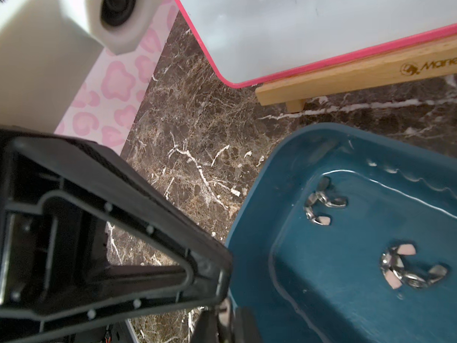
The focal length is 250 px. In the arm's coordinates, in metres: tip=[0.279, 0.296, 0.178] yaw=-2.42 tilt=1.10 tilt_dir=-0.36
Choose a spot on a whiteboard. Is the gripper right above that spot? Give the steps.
Whiteboard: at (281, 17)
Going straight down, the gripper lands at: (357, 316)
Error right in the picture: about 0.014 m (measured parallel to the ground, though from here the point appears left of the landing spot)
Error up in the picture: about 0.219 m
Picture right, in the arm's axes = (cos(yaw), sin(yaw)) = (cos(-2.42), sin(-2.42)) = (-0.751, -0.661)
Picture up, in the arm's axes = (-sin(yaw), cos(yaw)) = (0.661, -0.751)
Move = error right * picture right + error up * picture up = 0.014 * (-0.751, -0.661) + 0.219 * (0.661, -0.751) = (0.134, -0.174) m
New position = tip + move = (0.279, 0.296) + (0.134, -0.174) = (0.413, 0.122) m
Length of the move = sqrt(0.134^2 + (-0.174)^2) = 0.220 m
Lined up (within 0.02 m)? 0.220 >= 0.02, so no
